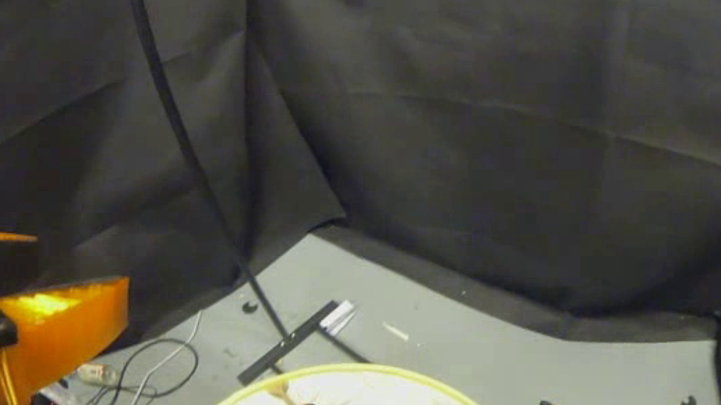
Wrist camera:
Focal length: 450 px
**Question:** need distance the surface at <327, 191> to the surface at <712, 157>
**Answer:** 1026 millimetres

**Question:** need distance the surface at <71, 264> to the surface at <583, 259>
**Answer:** 1178 millimetres

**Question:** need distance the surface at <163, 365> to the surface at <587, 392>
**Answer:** 985 millimetres

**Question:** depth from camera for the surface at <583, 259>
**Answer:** 845 millimetres

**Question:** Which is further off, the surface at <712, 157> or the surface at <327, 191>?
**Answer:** the surface at <327, 191>

